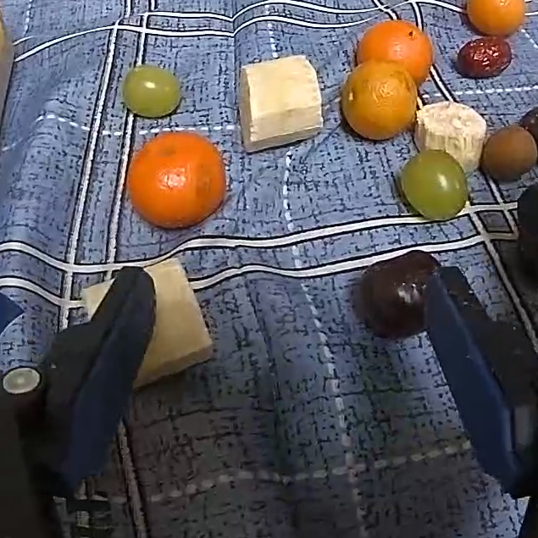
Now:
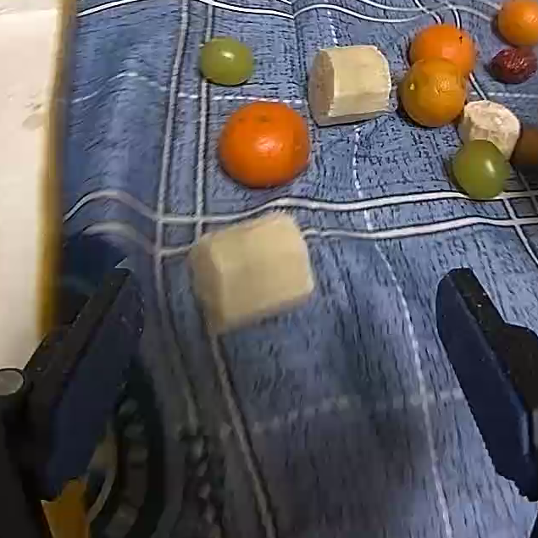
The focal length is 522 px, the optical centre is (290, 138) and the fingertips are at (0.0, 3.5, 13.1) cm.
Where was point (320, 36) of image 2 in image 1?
[258, 51]
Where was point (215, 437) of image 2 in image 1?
[106, 506]
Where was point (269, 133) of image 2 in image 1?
[174, 167]
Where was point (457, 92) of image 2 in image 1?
[404, 97]
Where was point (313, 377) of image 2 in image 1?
[212, 445]
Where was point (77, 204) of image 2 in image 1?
out of view
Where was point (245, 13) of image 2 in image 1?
[180, 37]
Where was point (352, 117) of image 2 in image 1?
[281, 138]
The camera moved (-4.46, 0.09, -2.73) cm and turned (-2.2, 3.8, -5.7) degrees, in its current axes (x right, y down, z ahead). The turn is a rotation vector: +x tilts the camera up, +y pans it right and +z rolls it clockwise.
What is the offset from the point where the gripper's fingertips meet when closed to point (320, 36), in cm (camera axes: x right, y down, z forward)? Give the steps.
In image 1: (258, 51)
Lens distortion: small
Corrected for the turn = (258, 51) rotated by (2.2, -3.8, 5.7) degrees = (233, 25)
Disparity in x = 233 - 320 = -87 px
Pixels from centre = 233 - 290 = -57 px
Depth = (focal length × move right - pixels from centre × move ahead) / disparity = (522 × (-4.46) - (-57) × (-2.73)) / (-87) = (-2328.12 - 155.61) / (-87) = -2483.73 / (-87) = 28.5 cm
Right of the camera = (x - centre x) × depth / focal length = (320 - 290) × 28.5 / 522 = 1.6 cm
Down from the camera = (y - centre y) × depth / focal length = (36 - 138) × 28.5 / 522 = -5.6 cm
From the fingertips = (right, down, depth) - fingertips = (1.6, -5.6, 28.5) - (0.0, 3.5, 13.1) = (1.6, -9.1, 15.4) cm
Between the fingers? no
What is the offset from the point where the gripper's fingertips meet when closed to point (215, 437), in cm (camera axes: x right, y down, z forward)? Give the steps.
In image 1: (106, 506)
Lens distortion: too large to triangulate
Estimated depth ≈ 13.6 cm
Right of the camera ≈ -2.2 cm
Down from the camera ≈ 8.9 cm
From the fingertips = (right, down, depth) - fingertips = (-2.2, 8.9, 13.6) - (0.0, 3.5, 13.1) = (-2.2, 5.4, 0.5) cm
Between the fingers? no
